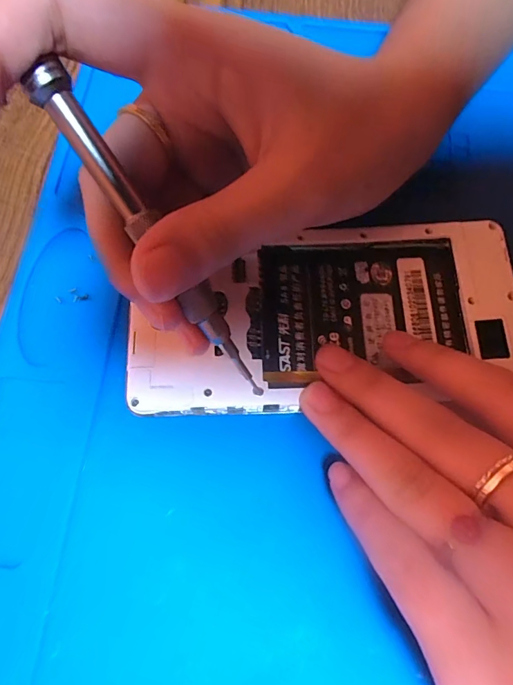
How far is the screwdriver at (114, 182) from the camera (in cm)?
12.2
